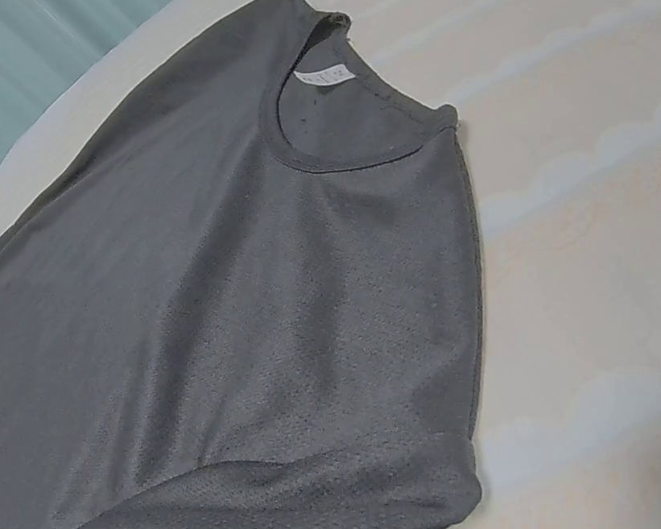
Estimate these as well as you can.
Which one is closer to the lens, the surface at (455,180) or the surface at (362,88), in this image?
The surface at (455,180).

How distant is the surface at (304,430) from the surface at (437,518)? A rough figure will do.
Approx. 48 millimetres.

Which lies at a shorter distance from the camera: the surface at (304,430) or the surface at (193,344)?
The surface at (304,430).

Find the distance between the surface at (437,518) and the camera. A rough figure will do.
Approx. 92 millimetres.

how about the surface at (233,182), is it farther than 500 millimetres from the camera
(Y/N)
N.

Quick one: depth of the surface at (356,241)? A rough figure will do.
Approx. 165 millimetres.

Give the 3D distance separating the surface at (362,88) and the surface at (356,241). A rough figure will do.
Approx. 113 millimetres.

